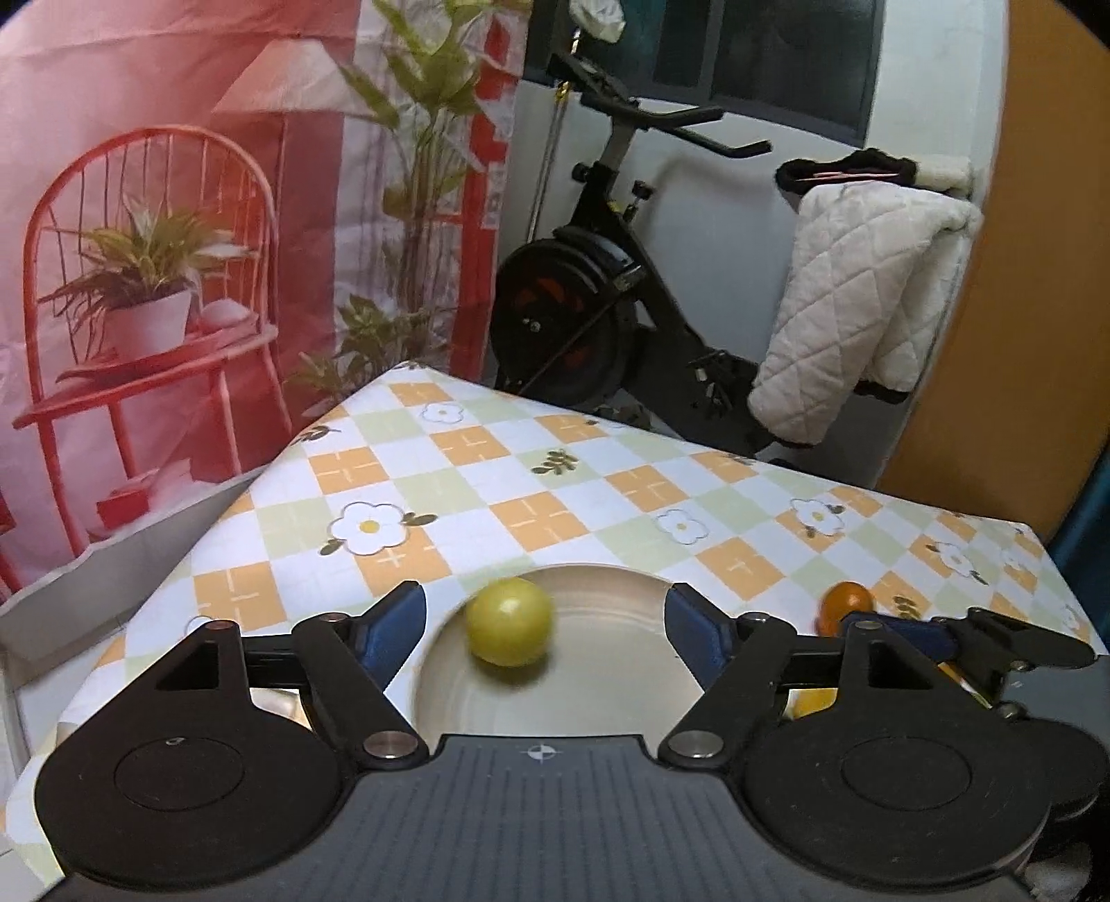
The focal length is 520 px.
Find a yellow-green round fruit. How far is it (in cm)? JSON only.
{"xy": [510, 632], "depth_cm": 24.8}
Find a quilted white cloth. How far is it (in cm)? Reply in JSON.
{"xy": [854, 306], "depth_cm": 69.3}
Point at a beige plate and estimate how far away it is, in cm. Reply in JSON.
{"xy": [611, 694], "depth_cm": 26.3}
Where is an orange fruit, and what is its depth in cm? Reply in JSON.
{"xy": [843, 606], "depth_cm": 30.1}
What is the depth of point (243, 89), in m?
0.48
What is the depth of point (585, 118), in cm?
130.6
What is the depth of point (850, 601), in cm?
30.0
